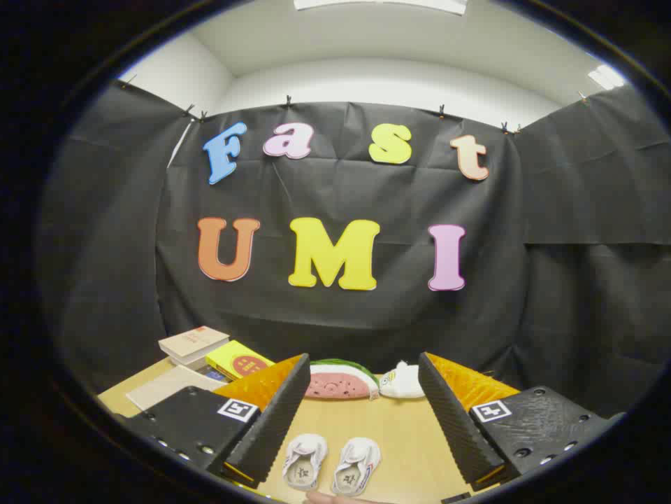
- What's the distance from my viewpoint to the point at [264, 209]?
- about 917 millimeters
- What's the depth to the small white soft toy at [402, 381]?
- about 511 millimeters
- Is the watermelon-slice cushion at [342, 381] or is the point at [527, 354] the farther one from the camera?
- the point at [527, 354]
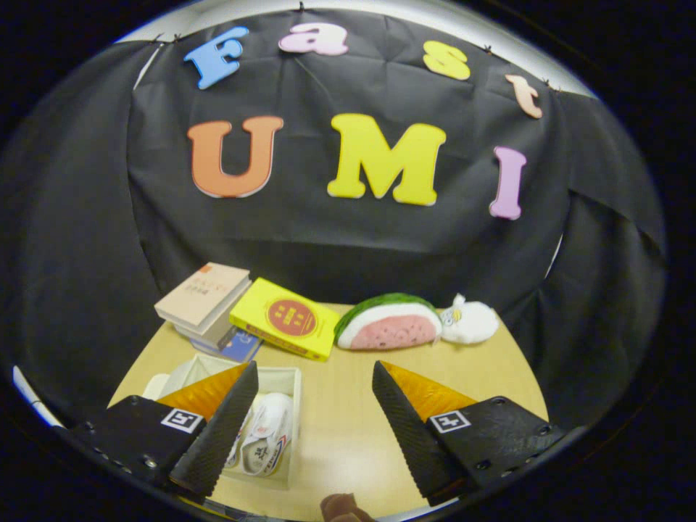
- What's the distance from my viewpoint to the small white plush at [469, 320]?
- about 435 millimeters
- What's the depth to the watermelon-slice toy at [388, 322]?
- about 404 millimeters
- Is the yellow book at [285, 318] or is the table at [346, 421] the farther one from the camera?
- the yellow book
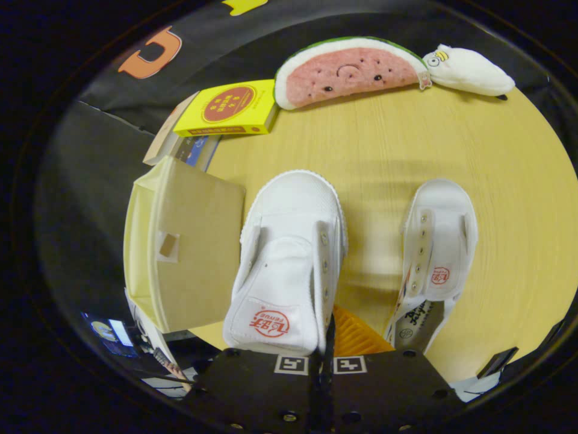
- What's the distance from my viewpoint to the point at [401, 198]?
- about 213 millimeters
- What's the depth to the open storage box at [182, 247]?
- about 225 millimeters
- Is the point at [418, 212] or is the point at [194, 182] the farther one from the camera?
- the point at [194, 182]
